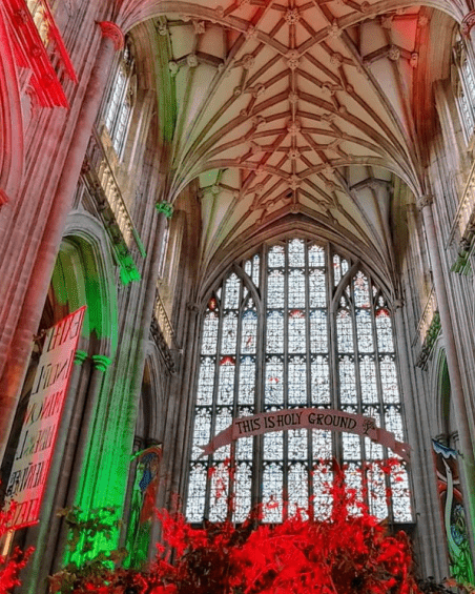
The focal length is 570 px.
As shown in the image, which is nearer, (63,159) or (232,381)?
(63,159)

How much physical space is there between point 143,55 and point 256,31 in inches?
130

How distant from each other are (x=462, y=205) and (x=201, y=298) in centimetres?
1130

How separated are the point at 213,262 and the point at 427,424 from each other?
10.3 m

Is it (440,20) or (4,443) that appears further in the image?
(440,20)

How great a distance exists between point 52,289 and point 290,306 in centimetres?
1217

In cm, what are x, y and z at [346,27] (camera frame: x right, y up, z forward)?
(315, 760, 1689)

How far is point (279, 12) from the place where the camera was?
55.5 feet

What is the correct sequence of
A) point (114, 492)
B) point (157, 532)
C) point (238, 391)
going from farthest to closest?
point (238, 391)
point (157, 532)
point (114, 492)

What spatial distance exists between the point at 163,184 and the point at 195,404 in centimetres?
757

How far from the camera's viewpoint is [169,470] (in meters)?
17.1

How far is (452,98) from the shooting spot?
51.6ft

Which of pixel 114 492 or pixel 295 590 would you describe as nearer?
pixel 295 590

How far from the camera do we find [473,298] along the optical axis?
487 inches

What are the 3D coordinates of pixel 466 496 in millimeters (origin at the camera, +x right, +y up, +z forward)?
(4948, -4332, 11570)

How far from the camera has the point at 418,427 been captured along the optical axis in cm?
1730

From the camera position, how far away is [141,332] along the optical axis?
13.9 m

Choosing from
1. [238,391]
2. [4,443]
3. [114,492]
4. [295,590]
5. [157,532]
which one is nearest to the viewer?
[295,590]

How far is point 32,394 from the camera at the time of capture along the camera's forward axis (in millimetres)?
7981

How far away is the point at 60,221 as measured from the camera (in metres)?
9.24

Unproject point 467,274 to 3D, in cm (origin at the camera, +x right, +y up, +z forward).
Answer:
(542, 49, 1313)

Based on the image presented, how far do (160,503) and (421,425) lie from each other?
329 inches

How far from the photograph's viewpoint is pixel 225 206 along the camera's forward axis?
22.3 metres
